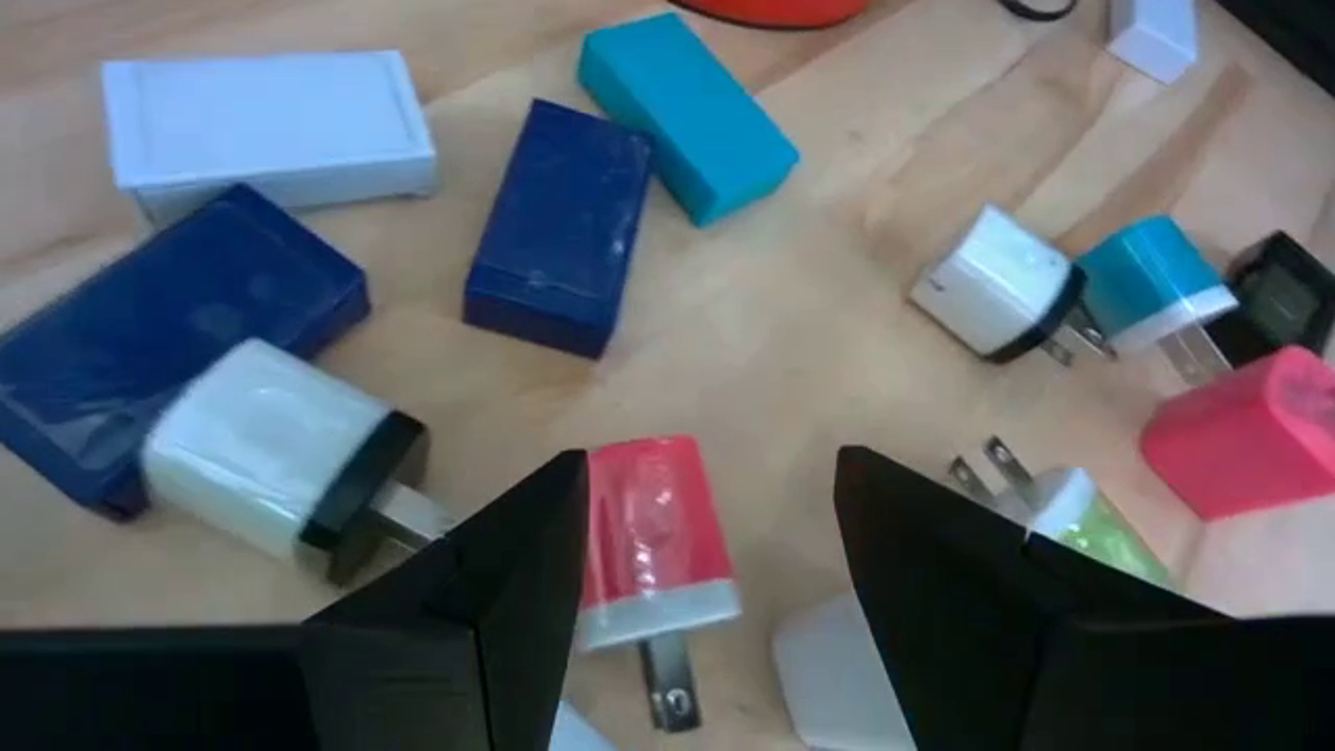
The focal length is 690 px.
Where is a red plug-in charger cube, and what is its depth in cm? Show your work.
Location: (1240, 437)
Edges: (1228, 375), (1262, 508)
Size in the image = sqrt((1262 - 1228)^2 + (508 - 375)^2) = 137 px
Physical size ≈ 3.7 cm
Distance from the camera = focal length * physical size / size in the image = 690 * 3.7 / 137 = 18.6 cm
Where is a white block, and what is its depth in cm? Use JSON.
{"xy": [295, 124], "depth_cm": 15.1}
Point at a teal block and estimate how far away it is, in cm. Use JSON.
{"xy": [660, 84], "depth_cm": 18.9}
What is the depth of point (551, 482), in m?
0.092
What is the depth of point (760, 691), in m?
0.143
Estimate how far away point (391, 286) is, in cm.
15.7
